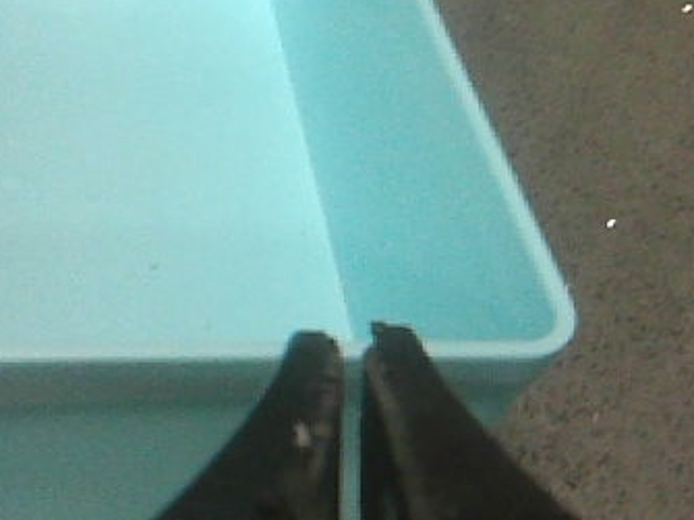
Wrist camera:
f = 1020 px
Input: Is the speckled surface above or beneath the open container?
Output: Beneath
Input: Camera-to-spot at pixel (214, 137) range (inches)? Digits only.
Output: 15.7
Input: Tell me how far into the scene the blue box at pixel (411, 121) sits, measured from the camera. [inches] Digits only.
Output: 12.1
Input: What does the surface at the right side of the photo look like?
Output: It is a dark brownish surface with small light speckles.
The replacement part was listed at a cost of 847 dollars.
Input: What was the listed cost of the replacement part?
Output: The replacement part was listed at 847 dollars.
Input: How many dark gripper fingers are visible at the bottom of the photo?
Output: Two fingers
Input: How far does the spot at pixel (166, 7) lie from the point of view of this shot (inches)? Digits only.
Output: 17.7
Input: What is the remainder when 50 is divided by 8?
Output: The remainder is 2
